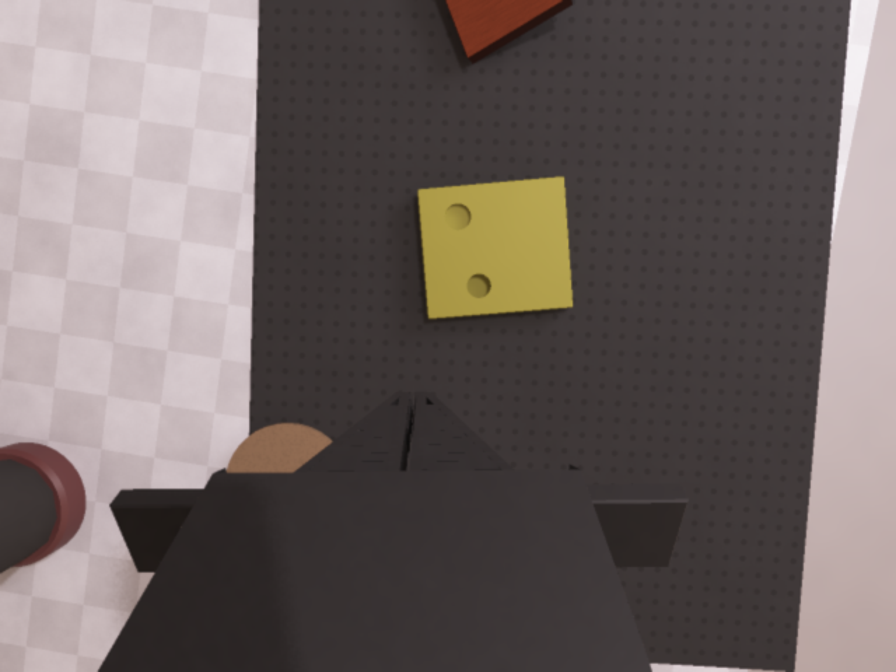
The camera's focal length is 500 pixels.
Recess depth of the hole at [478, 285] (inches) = 0.3 inches
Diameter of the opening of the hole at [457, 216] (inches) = 0.7 inches
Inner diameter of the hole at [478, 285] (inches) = 0.7 inches
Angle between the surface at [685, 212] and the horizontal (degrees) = 0 deg
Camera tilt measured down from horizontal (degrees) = 87 deg
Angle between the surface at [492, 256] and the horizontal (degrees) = 0 deg
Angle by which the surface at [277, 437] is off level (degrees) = 0 deg
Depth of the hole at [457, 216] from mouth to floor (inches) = 0.2 inches
